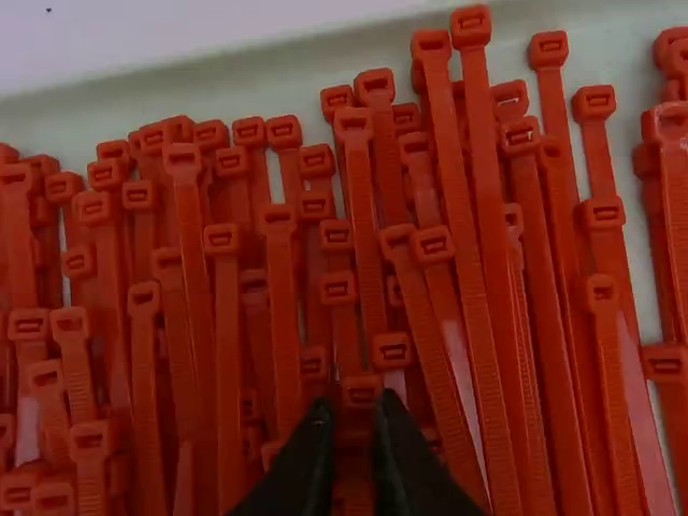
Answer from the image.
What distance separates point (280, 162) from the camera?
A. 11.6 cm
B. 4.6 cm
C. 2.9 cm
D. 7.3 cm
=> A
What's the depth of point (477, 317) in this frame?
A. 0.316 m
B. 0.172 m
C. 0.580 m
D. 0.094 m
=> D
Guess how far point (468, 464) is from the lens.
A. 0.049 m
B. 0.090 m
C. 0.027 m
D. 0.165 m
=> B
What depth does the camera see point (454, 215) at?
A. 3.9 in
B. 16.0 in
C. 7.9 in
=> A
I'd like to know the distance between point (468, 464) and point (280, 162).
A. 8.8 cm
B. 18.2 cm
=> A
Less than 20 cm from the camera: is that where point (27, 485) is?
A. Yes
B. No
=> A
